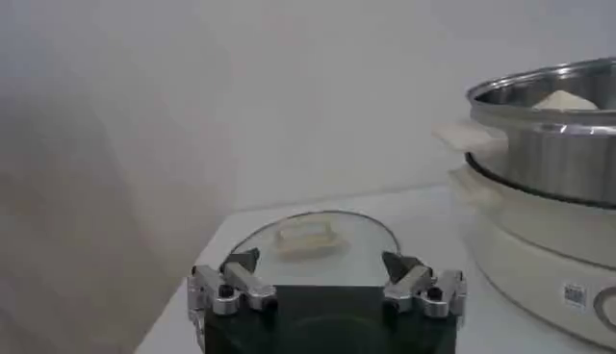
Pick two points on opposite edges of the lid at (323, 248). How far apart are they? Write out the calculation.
True span ≈ 28.8 cm
Edge pixels: (235, 248), (398, 248)
Apparent span = 398 - 235 = 163 px
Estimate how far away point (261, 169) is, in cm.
68.2
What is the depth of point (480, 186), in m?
0.332
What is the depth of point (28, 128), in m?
0.699
